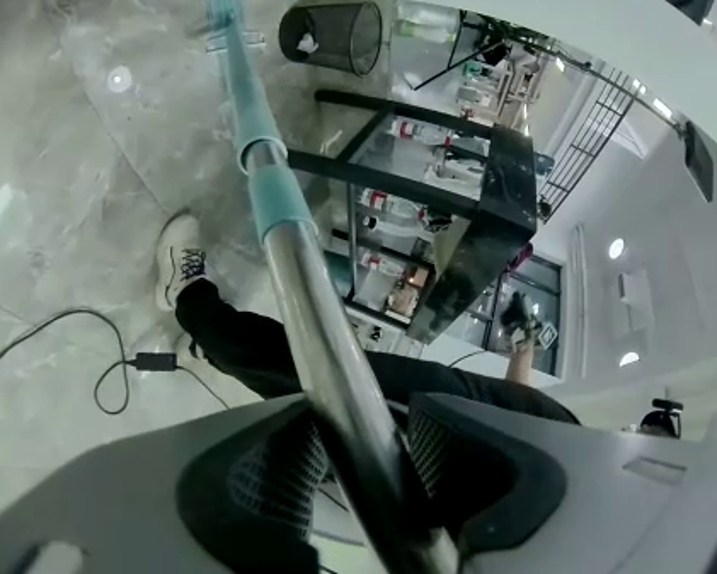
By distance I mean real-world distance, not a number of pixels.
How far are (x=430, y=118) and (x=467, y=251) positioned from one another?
0.54 metres

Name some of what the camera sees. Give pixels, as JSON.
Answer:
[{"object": "teal collar", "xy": [269, 188]}]

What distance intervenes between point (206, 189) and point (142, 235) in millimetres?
231

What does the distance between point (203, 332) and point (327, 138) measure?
102.1 centimetres

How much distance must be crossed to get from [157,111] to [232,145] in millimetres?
268

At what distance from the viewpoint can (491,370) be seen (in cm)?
504.7

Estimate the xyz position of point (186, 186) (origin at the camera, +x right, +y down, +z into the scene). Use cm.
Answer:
(-47.2, -26.9, 60.1)

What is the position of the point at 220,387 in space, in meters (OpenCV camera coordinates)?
(-0.670, 0.493, 1.136)

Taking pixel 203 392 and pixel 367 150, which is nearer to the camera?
pixel 367 150

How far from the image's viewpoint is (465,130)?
78.1 centimetres

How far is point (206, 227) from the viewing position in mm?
736

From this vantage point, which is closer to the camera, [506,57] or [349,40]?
[349,40]

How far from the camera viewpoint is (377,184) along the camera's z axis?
0.63 m

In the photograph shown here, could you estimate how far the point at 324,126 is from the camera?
106.5 cm

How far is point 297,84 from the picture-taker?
0.79 m

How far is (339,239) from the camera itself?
5.791ft

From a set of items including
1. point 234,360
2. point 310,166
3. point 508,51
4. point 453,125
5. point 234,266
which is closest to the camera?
point 234,360

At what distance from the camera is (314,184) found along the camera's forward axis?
124.6 cm
